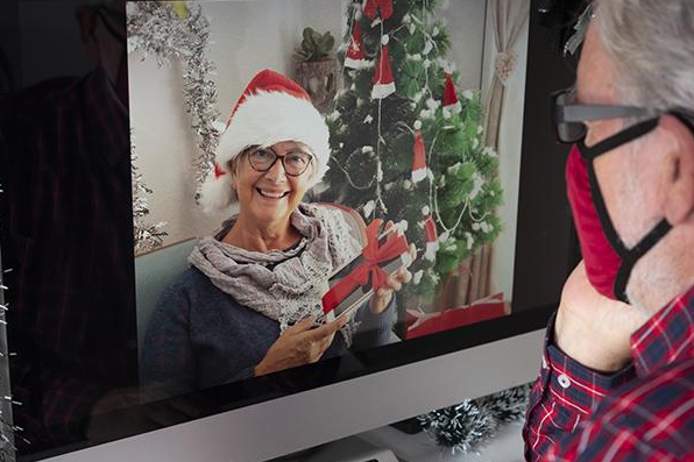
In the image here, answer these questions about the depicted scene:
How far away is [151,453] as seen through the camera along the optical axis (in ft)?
3.59

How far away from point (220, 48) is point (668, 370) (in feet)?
1.80

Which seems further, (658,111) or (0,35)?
(0,35)

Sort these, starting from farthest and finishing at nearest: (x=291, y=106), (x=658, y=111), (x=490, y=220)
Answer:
(x=490, y=220), (x=291, y=106), (x=658, y=111)

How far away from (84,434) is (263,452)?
0.21 metres

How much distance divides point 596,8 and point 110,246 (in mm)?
480

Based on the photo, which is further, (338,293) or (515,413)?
(515,413)

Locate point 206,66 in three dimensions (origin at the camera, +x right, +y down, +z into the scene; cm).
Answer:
(-13, -15, 103)

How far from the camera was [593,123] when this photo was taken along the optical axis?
0.82 m

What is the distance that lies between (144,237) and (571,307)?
1.44 ft

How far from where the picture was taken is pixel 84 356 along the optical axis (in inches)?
40.4

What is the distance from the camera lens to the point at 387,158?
1.19 metres

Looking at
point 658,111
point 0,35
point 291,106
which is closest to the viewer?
point 658,111

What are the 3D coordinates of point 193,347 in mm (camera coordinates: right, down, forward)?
(-151, 115, 1099)

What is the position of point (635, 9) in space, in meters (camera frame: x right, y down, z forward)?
(0.20, -0.15, 0.75)

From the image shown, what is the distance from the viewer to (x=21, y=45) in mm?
921

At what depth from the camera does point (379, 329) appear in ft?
4.06

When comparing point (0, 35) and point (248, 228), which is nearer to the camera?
point (0, 35)

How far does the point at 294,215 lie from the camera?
44.4 inches

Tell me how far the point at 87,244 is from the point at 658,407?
1.83 feet

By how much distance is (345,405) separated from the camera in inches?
48.3

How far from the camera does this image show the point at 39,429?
1015 mm

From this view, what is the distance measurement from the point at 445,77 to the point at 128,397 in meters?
0.48
